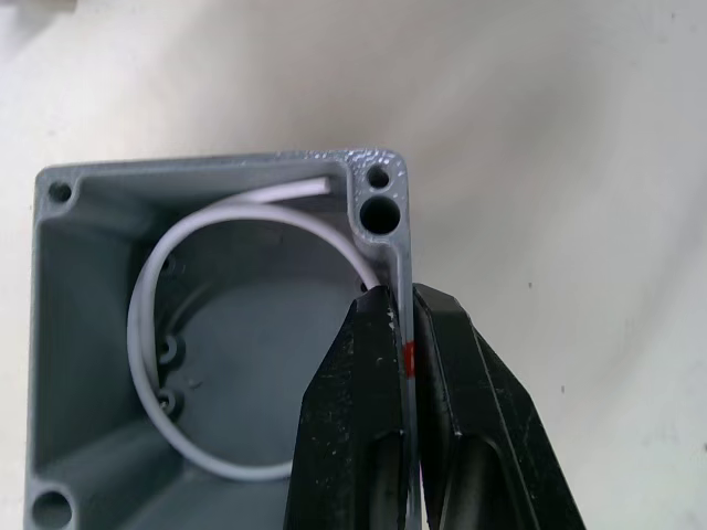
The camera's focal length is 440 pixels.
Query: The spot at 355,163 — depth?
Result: Approximately 8.1 centimeters.
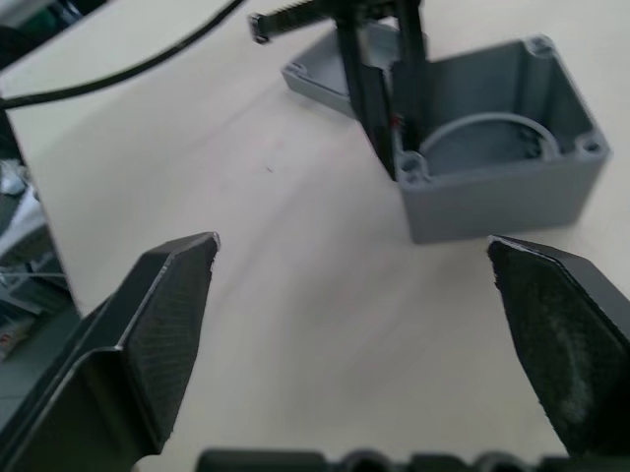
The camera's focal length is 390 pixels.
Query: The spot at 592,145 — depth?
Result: Approximately 13.1 centimeters.
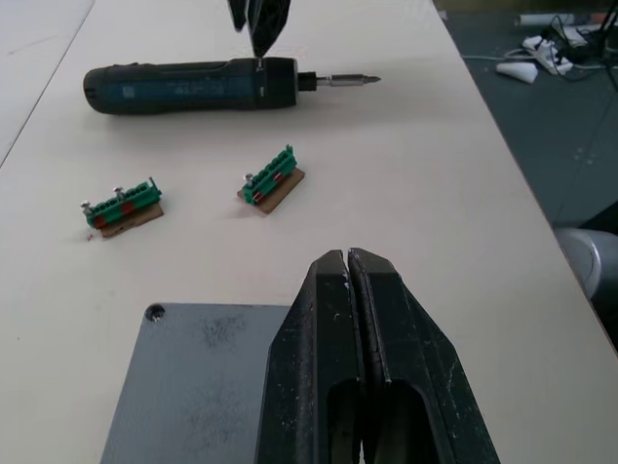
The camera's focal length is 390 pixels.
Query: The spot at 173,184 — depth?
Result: Approximately 27.5 centimeters.
